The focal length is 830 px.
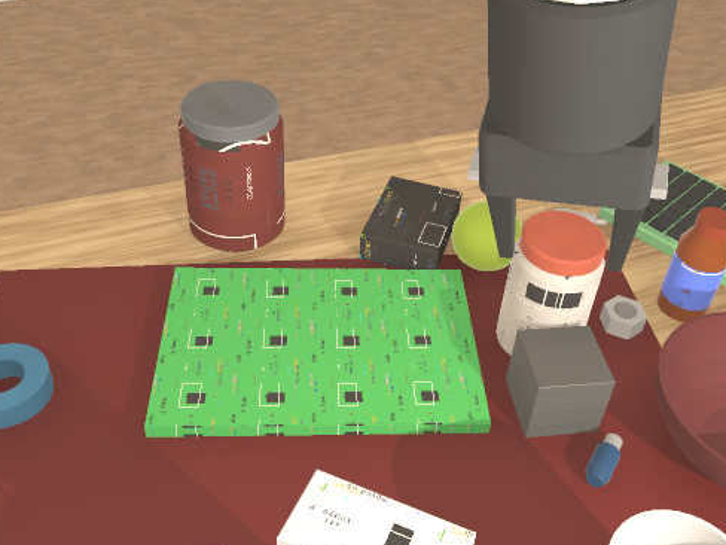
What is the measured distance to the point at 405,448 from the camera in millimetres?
595

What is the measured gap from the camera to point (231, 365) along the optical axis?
0.632 metres

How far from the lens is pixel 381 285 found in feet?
2.321

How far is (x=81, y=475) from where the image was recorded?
568 mm

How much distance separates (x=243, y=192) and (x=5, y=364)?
0.737ft

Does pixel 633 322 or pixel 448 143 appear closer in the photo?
pixel 633 322

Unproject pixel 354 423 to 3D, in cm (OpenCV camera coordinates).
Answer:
(-0.6, 10.8, 59.6)

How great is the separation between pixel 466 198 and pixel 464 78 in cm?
204.2

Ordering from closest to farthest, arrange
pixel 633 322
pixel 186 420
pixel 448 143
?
pixel 186 420 < pixel 633 322 < pixel 448 143

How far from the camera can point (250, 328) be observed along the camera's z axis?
662 mm

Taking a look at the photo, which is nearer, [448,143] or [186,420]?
[186,420]

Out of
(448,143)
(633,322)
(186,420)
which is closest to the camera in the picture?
(186,420)

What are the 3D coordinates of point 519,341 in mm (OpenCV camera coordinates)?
(116, 51, 607)

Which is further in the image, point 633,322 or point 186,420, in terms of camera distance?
point 633,322

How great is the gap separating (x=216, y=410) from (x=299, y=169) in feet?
1.070

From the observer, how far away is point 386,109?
2.589 meters

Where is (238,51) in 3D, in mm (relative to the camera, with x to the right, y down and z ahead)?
(-423, -753, 2823)

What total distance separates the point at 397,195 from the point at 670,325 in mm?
270

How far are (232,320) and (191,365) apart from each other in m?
0.055

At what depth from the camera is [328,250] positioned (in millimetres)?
756

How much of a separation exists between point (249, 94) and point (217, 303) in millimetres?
178

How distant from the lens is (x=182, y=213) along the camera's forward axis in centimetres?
78.6

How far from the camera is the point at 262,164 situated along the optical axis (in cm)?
69.1
